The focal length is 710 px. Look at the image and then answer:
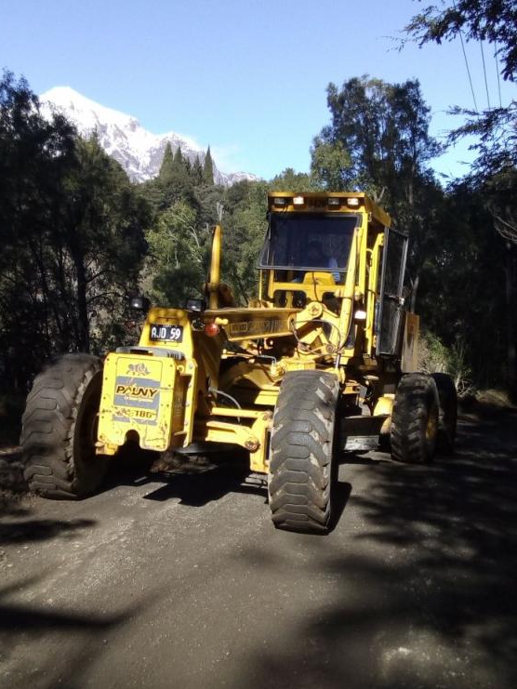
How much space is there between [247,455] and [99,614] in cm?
390

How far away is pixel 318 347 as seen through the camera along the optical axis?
729cm

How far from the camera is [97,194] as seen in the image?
17.0 m

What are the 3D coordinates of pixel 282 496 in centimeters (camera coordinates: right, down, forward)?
(18, 115, 543)

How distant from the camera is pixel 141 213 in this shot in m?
18.5

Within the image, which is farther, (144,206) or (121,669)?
(144,206)

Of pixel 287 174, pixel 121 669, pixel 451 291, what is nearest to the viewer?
pixel 121 669

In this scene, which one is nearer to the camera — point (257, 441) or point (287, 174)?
point (257, 441)

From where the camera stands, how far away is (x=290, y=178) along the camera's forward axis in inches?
1564

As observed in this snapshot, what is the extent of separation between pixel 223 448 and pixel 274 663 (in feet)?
8.74

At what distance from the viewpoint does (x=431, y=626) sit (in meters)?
4.17

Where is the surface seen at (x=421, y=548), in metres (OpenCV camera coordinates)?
(1.27, 1.58, 5.57)

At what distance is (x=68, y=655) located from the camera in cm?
387

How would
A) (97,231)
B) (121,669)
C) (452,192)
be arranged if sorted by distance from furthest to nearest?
1. (97,231)
2. (452,192)
3. (121,669)

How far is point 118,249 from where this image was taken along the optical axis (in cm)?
1744

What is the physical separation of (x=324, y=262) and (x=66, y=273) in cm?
1038

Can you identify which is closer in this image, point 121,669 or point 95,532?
point 121,669

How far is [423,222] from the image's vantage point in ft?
101

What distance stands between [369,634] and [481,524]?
255 centimetres

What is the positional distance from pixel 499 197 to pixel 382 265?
4384 millimetres

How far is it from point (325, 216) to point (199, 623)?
15.6 feet

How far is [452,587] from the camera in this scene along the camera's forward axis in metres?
4.78

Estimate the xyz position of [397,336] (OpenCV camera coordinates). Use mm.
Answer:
(1727, -107, 8825)
